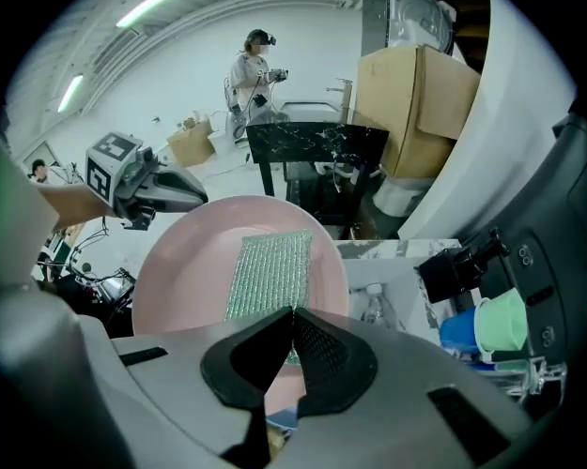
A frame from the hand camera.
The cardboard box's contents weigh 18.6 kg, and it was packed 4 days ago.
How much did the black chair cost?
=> I can't tell the chair's price from the photo.
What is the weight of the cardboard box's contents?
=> 18.6 kg
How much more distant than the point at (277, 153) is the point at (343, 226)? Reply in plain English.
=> From the viewpoint, the point at (343, 226) is farther than the point at (277, 153) by approximately 15.1 inches.
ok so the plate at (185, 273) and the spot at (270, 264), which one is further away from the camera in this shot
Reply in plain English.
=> When the plate at (185, 273) and the spot at (270, 264) are compared by camera distance, the farther is the plate.
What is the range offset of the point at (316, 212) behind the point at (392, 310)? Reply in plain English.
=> Along the optical axis, the point at (316, 212) is offset behind the point at (392, 310) by 23.8 inches.
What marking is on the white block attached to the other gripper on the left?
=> It has black-and-white square marker patterns, like printed tags.
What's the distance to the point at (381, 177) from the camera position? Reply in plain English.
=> From the viewpoint of this photo, the point at (381, 177) is 43.8 inches away.
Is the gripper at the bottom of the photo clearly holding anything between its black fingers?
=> No, the black fingers look closed together, and nothing is clearly held between them.
